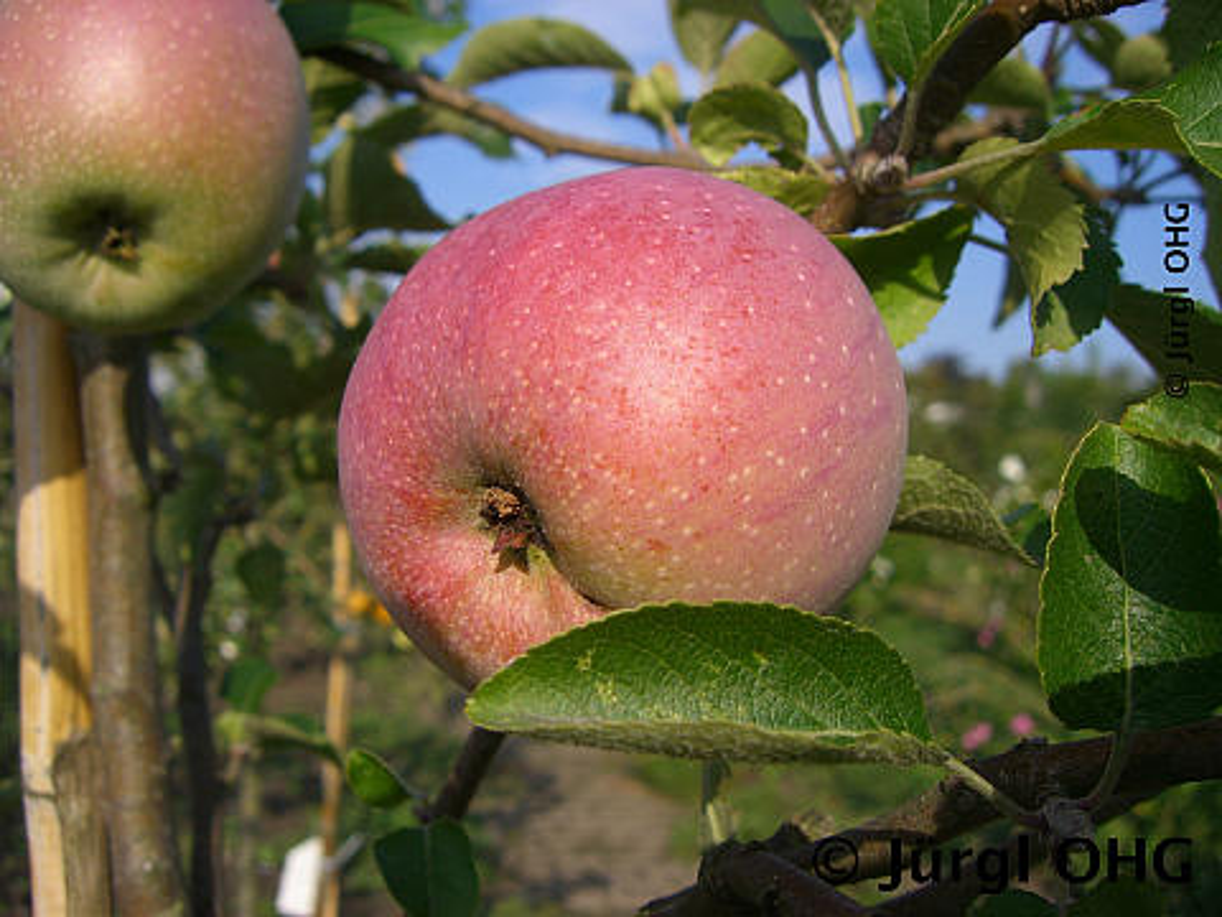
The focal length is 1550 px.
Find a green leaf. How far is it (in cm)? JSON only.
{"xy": [716, 689], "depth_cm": 19.8}
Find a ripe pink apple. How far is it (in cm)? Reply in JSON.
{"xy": [619, 419], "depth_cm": 20.7}
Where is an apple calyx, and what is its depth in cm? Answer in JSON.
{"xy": [510, 526], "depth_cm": 22.8}
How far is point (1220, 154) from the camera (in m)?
0.21
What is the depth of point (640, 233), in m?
0.22
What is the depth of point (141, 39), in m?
0.32
